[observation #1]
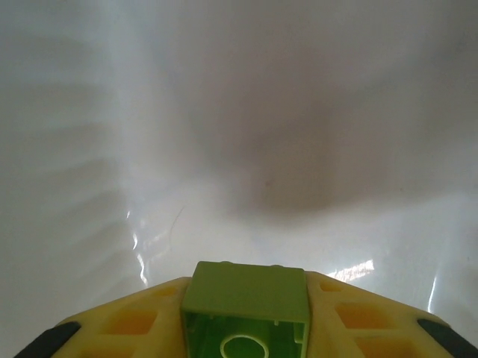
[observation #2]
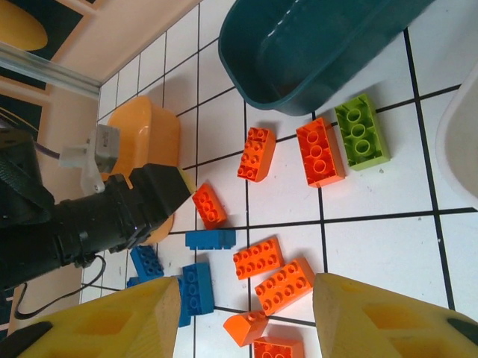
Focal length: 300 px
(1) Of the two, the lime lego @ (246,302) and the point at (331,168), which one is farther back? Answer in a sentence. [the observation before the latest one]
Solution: The point at (331,168) is the more distant one.
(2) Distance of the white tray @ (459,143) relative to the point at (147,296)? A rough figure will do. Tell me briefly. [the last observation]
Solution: Roughly 225 millimeters.
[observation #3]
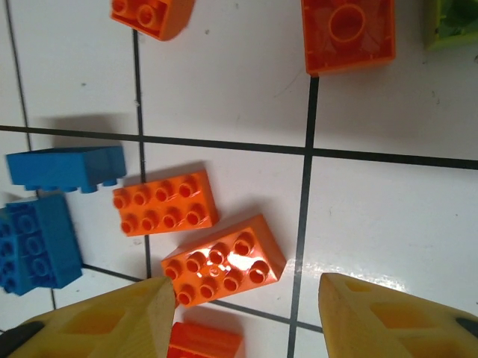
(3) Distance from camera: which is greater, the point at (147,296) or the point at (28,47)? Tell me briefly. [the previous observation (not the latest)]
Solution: Probably the point at (28,47).
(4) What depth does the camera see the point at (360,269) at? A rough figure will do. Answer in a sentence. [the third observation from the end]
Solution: It's 117 millimeters away.
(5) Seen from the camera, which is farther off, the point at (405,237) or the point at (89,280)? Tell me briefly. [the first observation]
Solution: Looks like the point at (89,280).
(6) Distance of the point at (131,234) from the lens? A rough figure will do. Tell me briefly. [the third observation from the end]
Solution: Close to 147 millimeters.
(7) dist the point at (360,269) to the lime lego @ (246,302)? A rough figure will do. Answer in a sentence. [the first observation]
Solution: It comes to 62 millimeters.
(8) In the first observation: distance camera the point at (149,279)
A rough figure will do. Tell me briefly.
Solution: Estimated at 155 millimeters.
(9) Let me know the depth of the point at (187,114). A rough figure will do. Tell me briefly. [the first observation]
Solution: Close to 116 millimeters.
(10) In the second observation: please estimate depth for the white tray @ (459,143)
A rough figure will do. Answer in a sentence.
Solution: It's roughly 202 millimeters from the lens.
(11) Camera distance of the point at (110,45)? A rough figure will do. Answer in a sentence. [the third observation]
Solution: It's 170 millimeters away.
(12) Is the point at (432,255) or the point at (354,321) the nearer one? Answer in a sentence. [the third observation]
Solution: The closer one is the point at (354,321).
